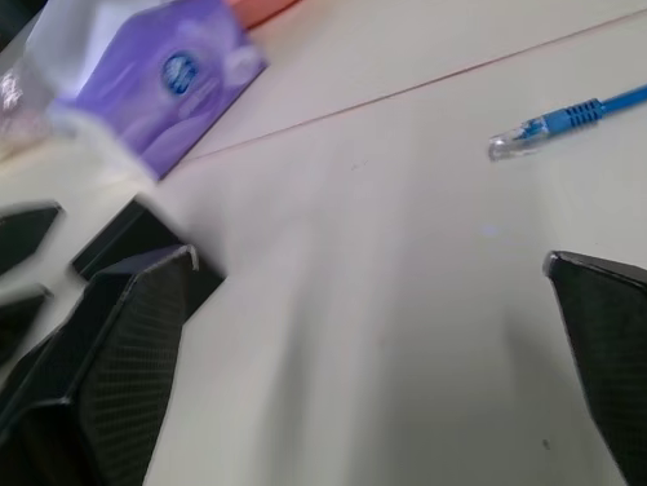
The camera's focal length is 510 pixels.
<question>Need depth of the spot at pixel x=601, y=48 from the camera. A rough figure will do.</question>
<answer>21 centimeters</answer>
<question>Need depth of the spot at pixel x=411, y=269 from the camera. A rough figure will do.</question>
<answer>19 centimeters</answer>
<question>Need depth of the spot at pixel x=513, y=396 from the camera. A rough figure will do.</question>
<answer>14 centimeters</answer>
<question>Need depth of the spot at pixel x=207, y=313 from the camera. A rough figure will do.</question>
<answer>23 centimeters</answer>
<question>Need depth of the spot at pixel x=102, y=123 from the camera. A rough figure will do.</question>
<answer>30 centimeters</answer>
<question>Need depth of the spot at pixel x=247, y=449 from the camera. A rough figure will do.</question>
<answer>17 centimeters</answer>
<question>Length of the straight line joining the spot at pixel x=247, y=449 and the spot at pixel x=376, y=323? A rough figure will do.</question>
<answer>6 centimeters</answer>
